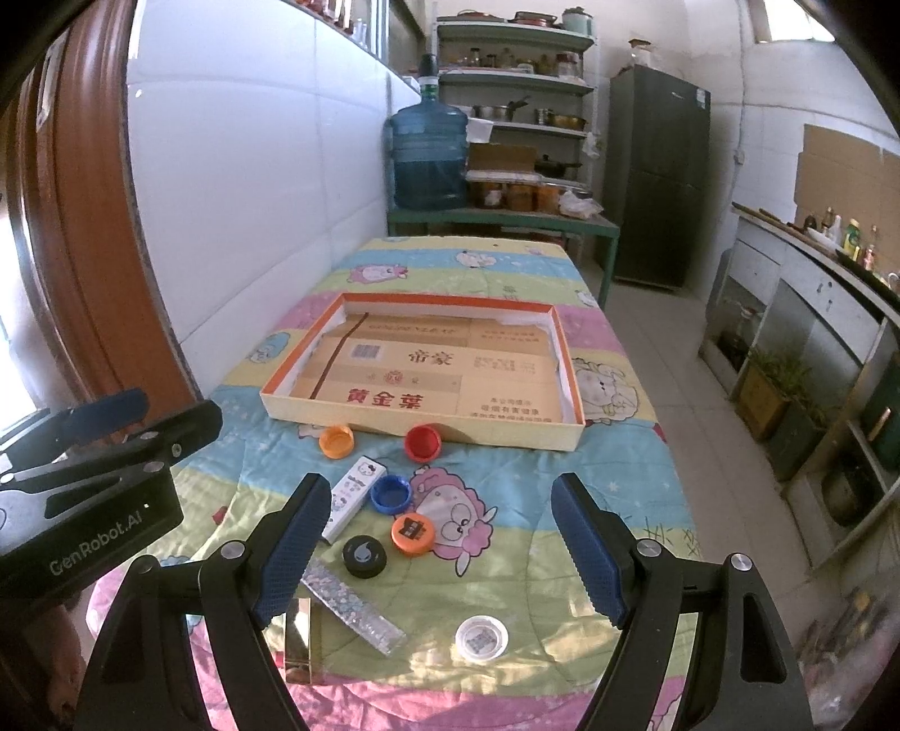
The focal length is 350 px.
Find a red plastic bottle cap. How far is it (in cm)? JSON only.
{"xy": [423, 443], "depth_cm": 28.7}
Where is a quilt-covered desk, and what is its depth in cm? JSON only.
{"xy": [647, 467], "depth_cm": 26.9}
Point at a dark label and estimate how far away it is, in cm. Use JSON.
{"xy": [412, 533], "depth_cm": 22.0}
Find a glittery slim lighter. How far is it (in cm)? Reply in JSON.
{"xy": [355, 608], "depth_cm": 17.1}
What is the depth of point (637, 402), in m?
0.337
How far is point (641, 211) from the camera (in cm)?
164.8
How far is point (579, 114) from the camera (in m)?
1.674
